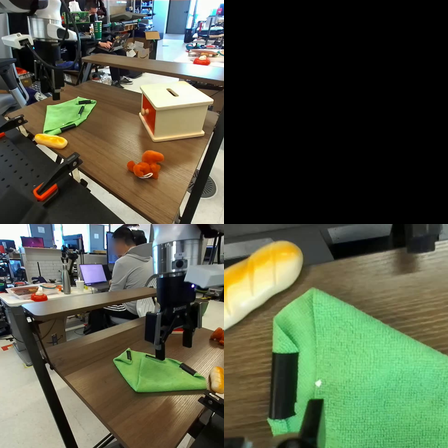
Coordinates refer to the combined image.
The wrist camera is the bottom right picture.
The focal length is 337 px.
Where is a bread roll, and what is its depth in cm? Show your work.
Location: (236, 290)
Opposite edges: (225, 268), (252, 310)
Apparent size = √((252 - 225)² + (310 - 268)²) = 50 px
Actual size ≈ 3.4 cm
Depth = focal length · actual size / apparent size = 337 · 3.4 / 50 = 22.9 cm
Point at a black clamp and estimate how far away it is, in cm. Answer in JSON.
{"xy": [422, 234], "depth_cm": 21.2}
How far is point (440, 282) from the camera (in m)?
0.240
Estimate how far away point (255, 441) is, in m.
0.264
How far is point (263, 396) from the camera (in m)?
0.259
